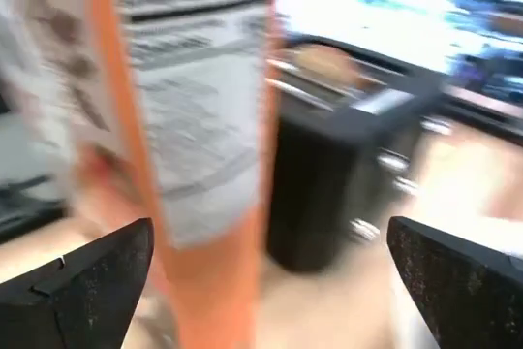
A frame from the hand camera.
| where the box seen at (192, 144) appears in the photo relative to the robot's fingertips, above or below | Above. |
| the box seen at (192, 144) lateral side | Left. |
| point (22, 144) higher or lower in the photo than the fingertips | Higher. |
